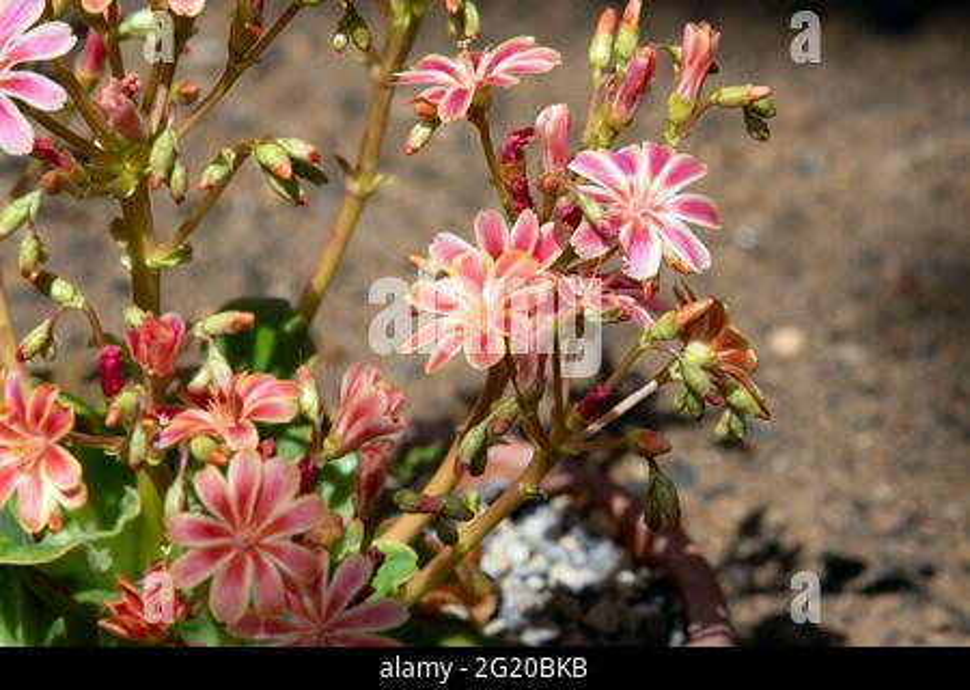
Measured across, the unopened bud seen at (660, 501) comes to 0.007 metres.
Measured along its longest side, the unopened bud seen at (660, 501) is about 0.013 metres.
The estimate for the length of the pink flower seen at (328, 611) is 0.033 metres.
